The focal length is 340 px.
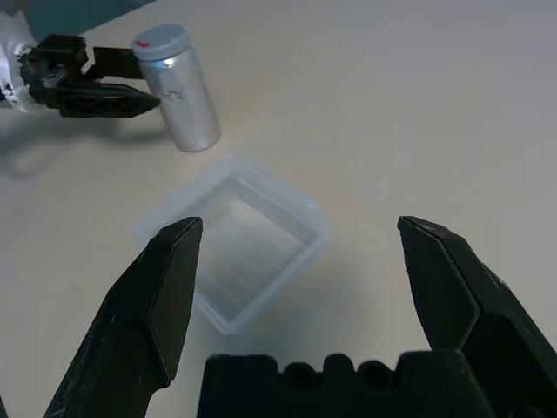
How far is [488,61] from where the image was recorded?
0.379m

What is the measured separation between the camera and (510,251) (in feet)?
0.738

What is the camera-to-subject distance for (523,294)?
0.672 feet

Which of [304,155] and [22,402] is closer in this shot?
[22,402]

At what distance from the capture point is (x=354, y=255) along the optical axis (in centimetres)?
24.5

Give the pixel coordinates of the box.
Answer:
(278, 187)

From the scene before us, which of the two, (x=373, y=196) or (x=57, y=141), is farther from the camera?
(x=57, y=141)

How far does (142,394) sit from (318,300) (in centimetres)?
16.1

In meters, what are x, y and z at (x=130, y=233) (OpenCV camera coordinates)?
(-0.124, 0.022, 0.294)

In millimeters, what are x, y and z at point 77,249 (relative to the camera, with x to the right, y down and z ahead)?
(-168, 35, 291)

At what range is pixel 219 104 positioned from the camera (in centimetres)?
41.7

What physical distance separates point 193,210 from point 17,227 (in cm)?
18.0

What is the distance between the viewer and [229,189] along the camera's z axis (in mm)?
303

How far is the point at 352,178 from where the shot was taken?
297 mm

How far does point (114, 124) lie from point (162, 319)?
406 mm

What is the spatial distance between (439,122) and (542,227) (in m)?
0.137

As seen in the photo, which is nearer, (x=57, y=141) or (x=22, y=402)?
(x=22, y=402)

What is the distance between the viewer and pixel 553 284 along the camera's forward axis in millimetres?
205
